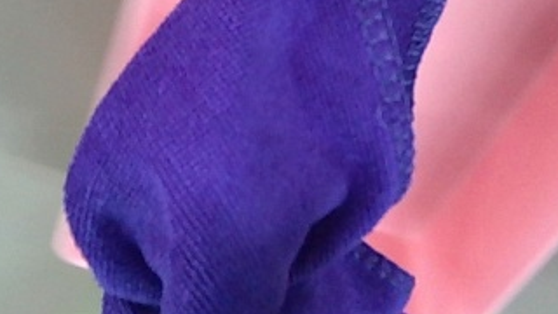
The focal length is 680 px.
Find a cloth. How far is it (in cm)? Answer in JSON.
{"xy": [244, 150], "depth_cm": 12.5}
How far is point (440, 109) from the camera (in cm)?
41.8
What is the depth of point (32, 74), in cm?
43.0
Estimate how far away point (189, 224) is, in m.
0.121
